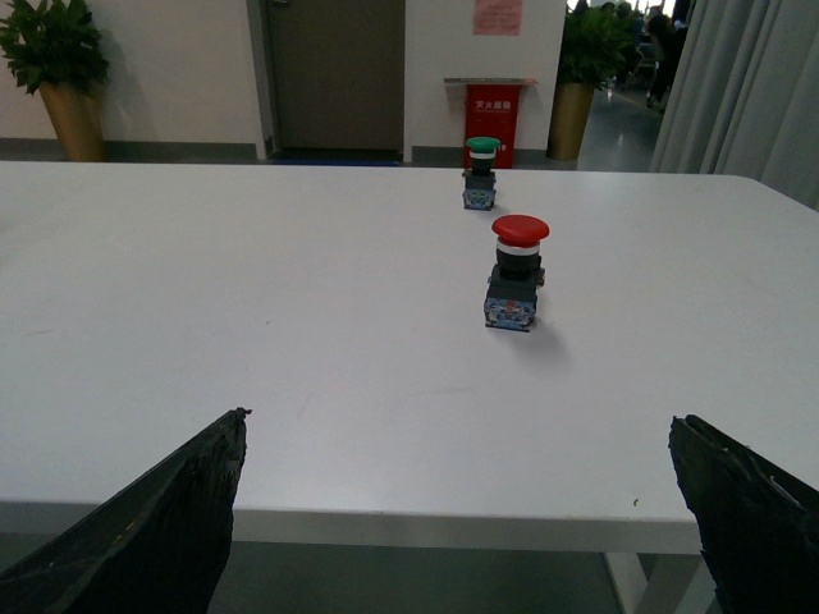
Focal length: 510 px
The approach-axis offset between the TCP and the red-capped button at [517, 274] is 23.7 cm.
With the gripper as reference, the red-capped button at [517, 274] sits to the right.
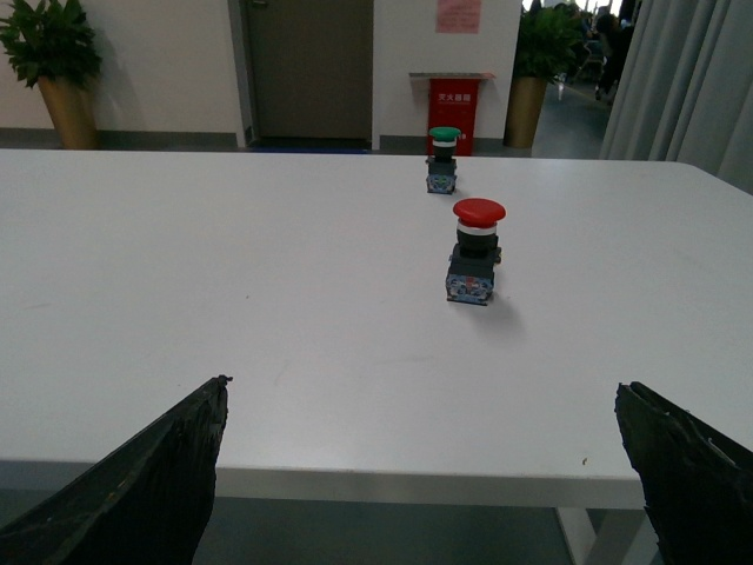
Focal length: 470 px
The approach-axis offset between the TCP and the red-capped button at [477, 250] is 23.5 cm.
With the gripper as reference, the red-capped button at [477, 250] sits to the right.
